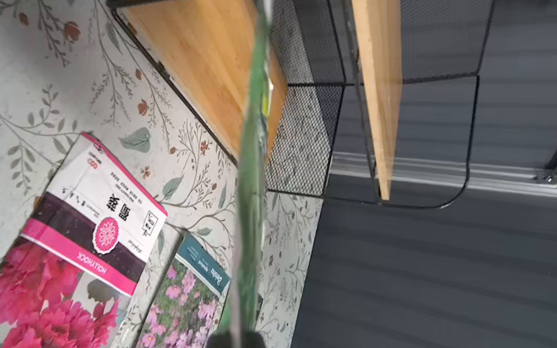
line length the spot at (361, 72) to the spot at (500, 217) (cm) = 69.6
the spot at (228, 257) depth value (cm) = 43.2
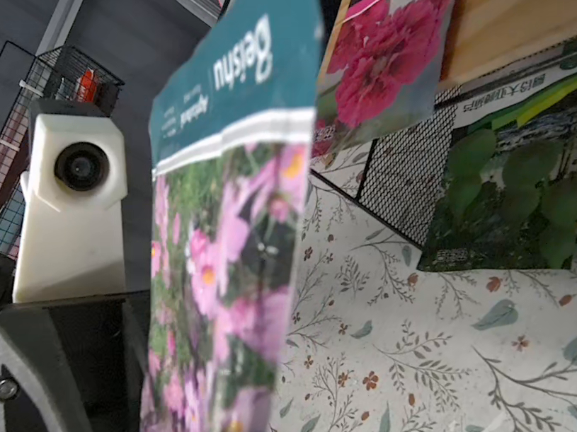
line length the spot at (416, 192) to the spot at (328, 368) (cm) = 18.5
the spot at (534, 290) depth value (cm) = 35.5
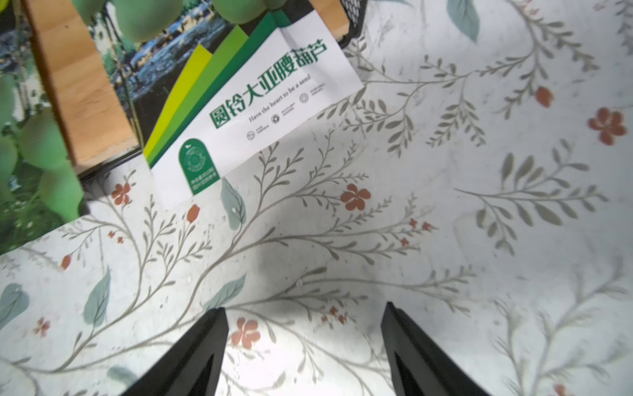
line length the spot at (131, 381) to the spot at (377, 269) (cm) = 15.0
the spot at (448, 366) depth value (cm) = 6.6
